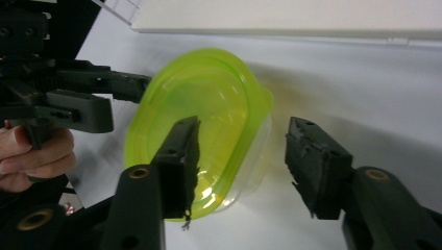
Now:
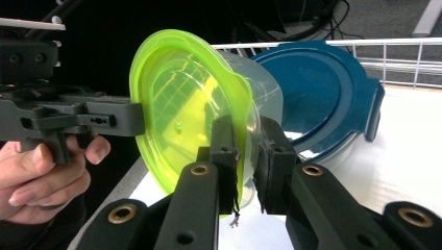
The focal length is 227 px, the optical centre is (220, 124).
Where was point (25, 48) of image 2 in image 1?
moved
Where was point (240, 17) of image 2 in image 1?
out of view
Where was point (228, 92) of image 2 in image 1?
moved
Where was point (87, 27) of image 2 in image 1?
out of view
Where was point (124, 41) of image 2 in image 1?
out of view
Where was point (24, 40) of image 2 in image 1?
moved
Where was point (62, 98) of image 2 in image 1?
moved
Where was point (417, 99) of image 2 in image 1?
out of view
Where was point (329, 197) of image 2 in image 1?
on the gripper
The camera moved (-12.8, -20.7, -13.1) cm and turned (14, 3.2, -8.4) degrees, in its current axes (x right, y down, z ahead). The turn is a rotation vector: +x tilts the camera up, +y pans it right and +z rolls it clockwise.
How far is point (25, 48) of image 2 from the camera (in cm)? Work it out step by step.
In image 1: it moved, so can't triangulate
Estimated depth ≈ 18.7 cm
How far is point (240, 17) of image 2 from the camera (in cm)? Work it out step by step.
In image 1: out of view, so can't triangulate
Estimated depth ≈ 107.9 cm
